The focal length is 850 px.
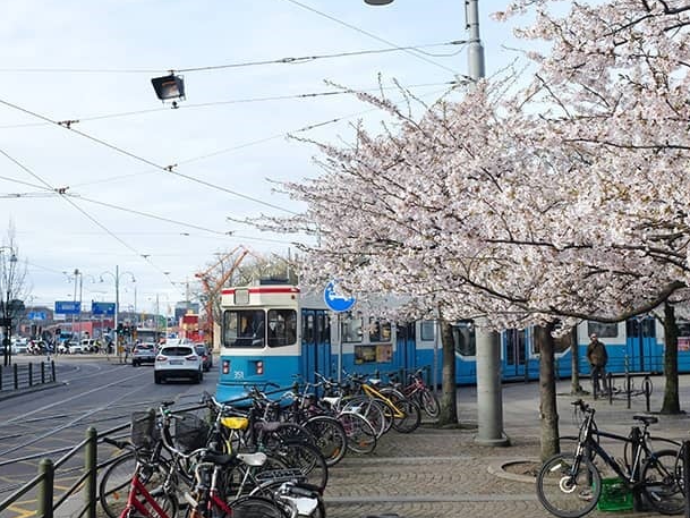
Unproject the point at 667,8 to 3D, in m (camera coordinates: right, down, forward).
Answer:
(2.43, -1.88, 6.45)

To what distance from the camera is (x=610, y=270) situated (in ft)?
24.1

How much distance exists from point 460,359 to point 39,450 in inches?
652

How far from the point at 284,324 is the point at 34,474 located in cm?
765

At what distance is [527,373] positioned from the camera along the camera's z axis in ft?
99.2

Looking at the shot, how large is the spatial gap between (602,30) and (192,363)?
30307mm

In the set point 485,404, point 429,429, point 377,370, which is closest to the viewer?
point 485,404

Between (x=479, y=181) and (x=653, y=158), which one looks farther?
(x=479, y=181)

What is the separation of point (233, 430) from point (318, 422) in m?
2.17

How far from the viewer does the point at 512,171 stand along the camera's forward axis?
31.1ft

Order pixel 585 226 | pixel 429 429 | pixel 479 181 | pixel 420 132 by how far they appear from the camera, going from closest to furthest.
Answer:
pixel 585 226 → pixel 479 181 → pixel 420 132 → pixel 429 429

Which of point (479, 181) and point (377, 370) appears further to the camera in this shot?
point (377, 370)

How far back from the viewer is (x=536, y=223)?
7.11 meters

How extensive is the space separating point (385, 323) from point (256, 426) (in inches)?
519

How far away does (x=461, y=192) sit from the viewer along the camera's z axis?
8.55 m

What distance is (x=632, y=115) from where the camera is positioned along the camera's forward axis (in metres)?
5.93

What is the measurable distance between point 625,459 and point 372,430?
15.3 feet

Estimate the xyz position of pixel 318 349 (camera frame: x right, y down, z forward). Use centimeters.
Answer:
(-60, 207, 1945)

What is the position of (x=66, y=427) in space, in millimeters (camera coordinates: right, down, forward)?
(-5578, 3379, 16977)

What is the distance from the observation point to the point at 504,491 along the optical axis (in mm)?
9772

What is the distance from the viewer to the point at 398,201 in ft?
28.0

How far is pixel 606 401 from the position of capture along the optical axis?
855 inches

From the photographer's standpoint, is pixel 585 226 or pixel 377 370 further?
pixel 377 370
